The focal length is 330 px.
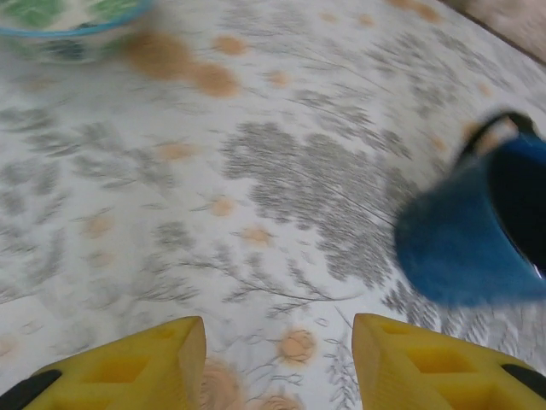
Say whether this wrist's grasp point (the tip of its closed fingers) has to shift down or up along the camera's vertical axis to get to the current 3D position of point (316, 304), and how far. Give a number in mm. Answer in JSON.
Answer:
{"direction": "down", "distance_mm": 24}

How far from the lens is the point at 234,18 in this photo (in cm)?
27.2

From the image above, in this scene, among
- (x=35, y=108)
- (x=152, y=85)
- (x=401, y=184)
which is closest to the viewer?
(x=35, y=108)

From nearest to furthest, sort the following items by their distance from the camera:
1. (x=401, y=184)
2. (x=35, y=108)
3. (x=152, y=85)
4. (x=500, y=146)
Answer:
(x=500, y=146) → (x=35, y=108) → (x=152, y=85) → (x=401, y=184)

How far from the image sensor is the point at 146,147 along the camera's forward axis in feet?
0.678

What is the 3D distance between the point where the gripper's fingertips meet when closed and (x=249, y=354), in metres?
0.098

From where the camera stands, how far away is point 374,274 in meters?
0.219

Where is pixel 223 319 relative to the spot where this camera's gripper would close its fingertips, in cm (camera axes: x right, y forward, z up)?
(-3.0, 8.9, -2.7)

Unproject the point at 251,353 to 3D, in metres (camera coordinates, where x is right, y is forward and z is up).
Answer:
(-0.013, 0.179, -0.080)

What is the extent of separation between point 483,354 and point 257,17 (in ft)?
0.952

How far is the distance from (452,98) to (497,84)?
0.254ft

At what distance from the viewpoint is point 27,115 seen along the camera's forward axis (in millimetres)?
193

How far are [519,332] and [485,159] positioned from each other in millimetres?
149

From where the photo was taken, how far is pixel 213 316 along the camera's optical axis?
18.1 centimetres

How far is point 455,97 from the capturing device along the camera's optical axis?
31.7 centimetres

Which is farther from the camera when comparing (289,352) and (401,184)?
(401,184)

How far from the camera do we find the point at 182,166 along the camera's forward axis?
8.23 inches

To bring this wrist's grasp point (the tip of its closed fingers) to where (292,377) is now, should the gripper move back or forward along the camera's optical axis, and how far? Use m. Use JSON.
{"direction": "forward", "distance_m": 0.087}

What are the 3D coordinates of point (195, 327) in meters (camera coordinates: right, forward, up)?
(-0.020, 0.084, -0.031)

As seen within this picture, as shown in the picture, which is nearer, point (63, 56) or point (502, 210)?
point (63, 56)

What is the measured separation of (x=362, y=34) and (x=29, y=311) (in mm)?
329

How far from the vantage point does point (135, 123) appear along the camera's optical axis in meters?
0.211

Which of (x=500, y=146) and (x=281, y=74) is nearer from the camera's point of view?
(x=500, y=146)

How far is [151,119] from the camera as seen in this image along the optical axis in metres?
0.215

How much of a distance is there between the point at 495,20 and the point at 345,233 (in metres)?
0.354

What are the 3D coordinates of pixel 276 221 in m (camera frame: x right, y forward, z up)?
(0.001, 0.213, -0.011)

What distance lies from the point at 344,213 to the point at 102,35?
0.579 ft
